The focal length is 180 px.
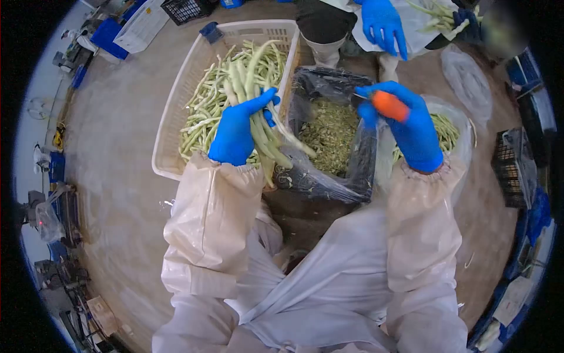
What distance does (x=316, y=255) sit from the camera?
0.380m

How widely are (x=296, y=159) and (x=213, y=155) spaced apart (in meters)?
0.308

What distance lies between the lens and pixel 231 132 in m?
0.230

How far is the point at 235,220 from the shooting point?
0.246 meters

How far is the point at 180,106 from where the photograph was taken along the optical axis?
20.17 inches

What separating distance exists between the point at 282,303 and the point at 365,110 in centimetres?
38.8

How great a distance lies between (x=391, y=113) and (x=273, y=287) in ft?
1.327

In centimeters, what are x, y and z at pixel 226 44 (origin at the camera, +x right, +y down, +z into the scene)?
(-24.7, -54.3, 55.0)

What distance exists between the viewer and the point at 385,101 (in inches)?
6.73

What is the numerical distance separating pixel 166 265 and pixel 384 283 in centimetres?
40.2

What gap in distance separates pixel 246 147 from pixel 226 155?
0.038 meters

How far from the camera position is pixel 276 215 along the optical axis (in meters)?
0.754

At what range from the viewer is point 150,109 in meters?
1.086

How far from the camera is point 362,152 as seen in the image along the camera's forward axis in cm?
55.2

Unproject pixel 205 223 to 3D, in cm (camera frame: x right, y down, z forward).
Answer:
(-11.1, 6.2, 22.2)

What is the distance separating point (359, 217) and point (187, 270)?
373 millimetres

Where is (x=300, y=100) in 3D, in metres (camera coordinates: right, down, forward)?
(0.042, -0.254, 0.553)

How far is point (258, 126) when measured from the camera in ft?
0.889
